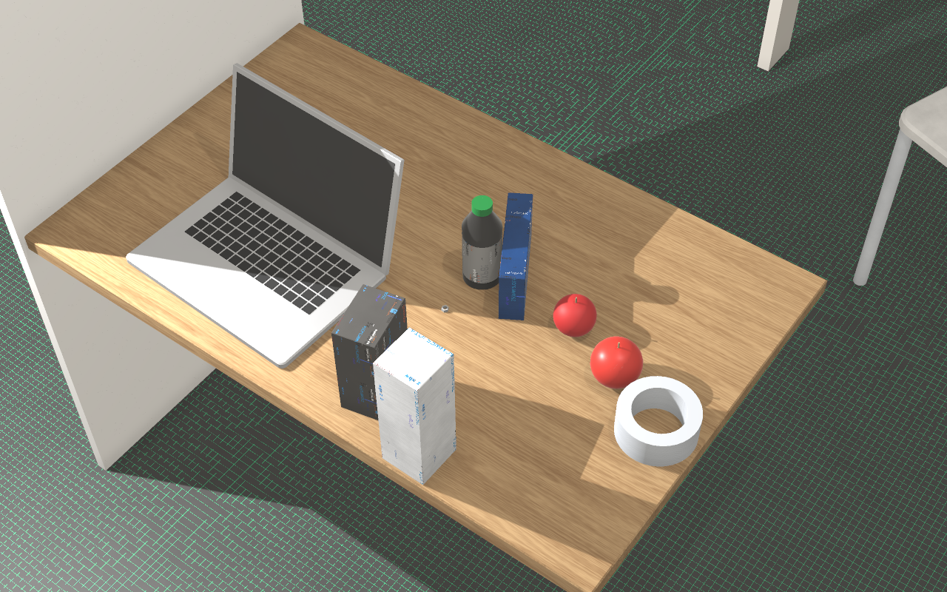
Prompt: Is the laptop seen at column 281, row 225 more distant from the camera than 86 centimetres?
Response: Yep

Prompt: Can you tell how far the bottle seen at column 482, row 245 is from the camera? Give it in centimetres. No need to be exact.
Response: 197 centimetres

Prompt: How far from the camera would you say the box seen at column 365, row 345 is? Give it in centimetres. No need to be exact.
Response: 177 centimetres

